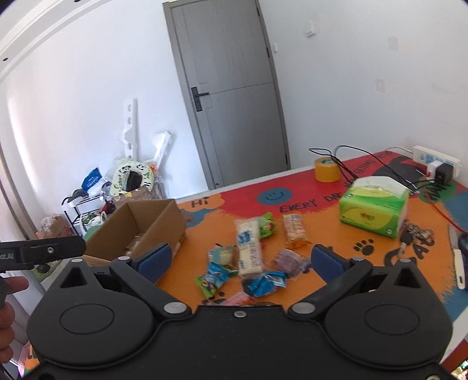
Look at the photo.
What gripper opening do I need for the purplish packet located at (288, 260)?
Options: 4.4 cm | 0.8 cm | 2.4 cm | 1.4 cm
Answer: 4.4 cm
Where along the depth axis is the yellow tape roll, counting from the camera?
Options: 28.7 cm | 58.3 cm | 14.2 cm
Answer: 58.3 cm
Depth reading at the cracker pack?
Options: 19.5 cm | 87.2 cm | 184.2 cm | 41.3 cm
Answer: 41.3 cm
